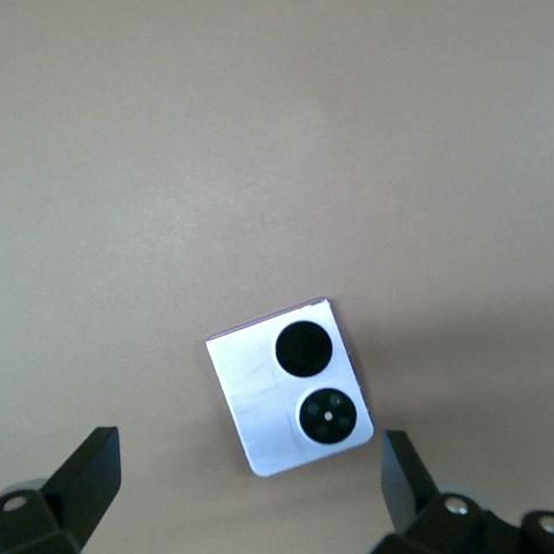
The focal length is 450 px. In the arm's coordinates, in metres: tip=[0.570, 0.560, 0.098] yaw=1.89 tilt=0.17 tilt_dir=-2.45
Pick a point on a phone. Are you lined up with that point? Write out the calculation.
Phone: at (291, 388)
Spot straight below the gripper: (273, 392)
Offset right in the image ≈ 0.010 m
Offset up in the image ≈ 0.002 m
Image right, in the arm's axes = (cos(yaw), sin(yaw)) = (cos(1.89), sin(1.89)) = (-0.314, 0.949)
Image up, in the arm's axes = (-sin(yaw), cos(yaw)) = (-0.949, -0.314)
Move = offset right * image right + offset up * image up = 0.010 * (-0.314, 0.949) + 0.002 * (-0.949, -0.314) = (-0.005, 0.009) m
Goal = tip + move = (0.570, 0.560) + (-0.005, 0.009) = (0.565, 0.569) m
Length of the move = sqrt((-0.005)^2 + 0.009^2) = 0.010 m
Lined up (within 0.02 m)? 0.010 < 0.02, so yes
